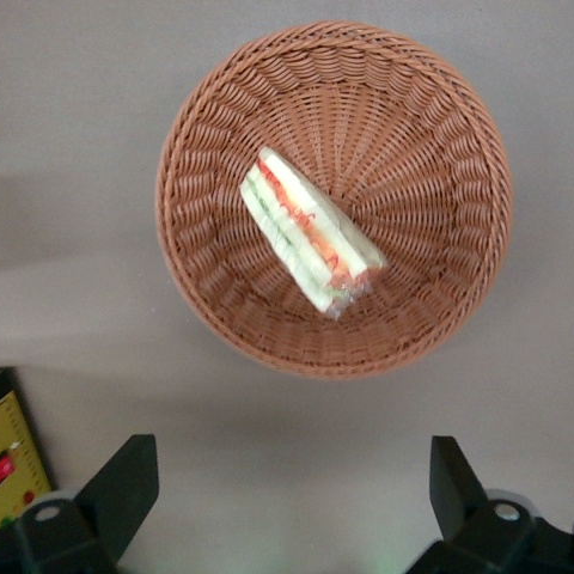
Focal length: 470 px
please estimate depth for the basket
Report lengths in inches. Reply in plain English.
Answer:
15.3 inches.
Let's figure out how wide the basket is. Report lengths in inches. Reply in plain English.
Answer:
Just about 11.3 inches.
